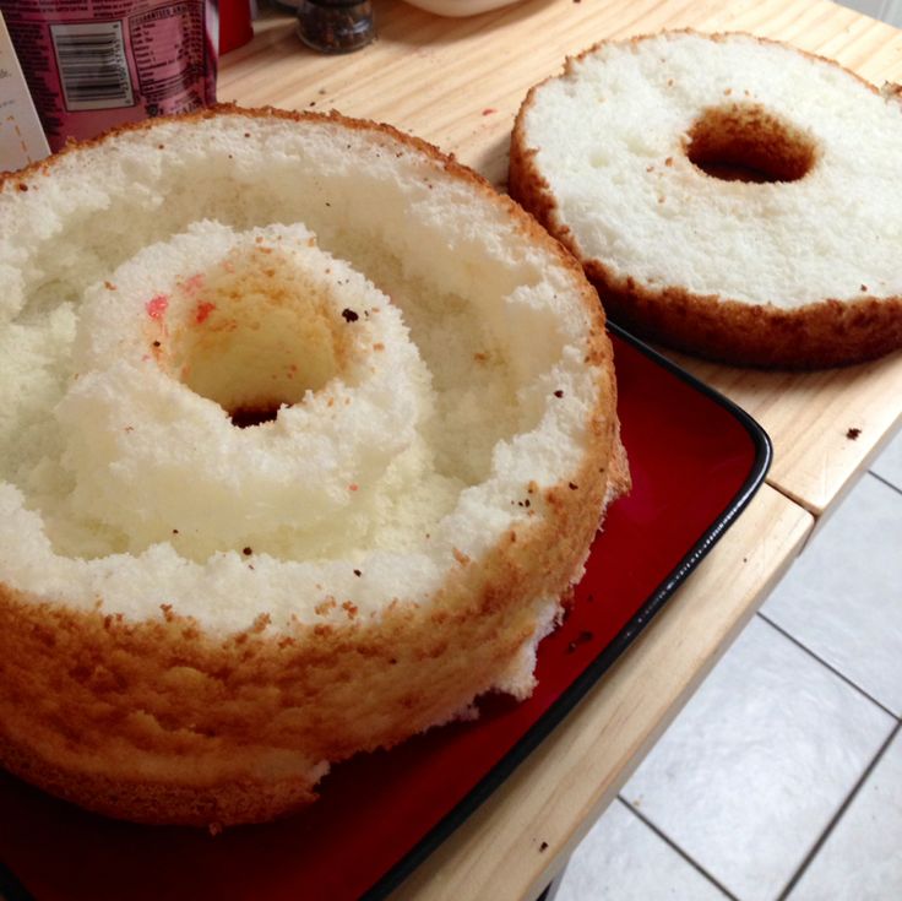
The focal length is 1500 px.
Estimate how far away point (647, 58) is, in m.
0.82
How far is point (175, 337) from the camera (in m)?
0.57
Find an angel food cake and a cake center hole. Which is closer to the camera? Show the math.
Angel food cake: pixel (723, 194), depth ≈ 73.9 cm
Cake center hole: pixel (259, 335), depth ≈ 59.2 cm
Comparison: 59.2 < 73.9
Closer to the camera: cake center hole
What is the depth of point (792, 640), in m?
1.03
